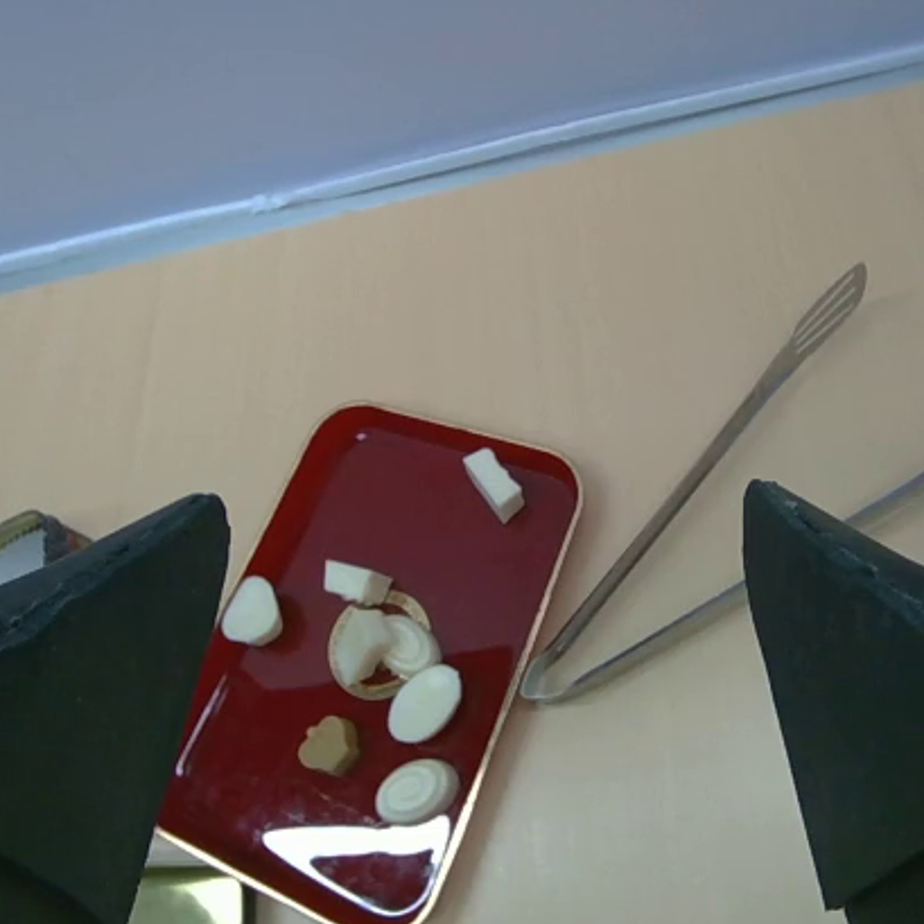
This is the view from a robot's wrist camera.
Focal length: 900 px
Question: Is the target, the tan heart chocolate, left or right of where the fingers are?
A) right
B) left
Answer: B

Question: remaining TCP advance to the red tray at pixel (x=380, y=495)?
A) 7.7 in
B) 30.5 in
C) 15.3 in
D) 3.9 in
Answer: A

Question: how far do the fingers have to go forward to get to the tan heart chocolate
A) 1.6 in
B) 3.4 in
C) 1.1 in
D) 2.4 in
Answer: D

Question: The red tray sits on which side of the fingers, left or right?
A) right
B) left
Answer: B

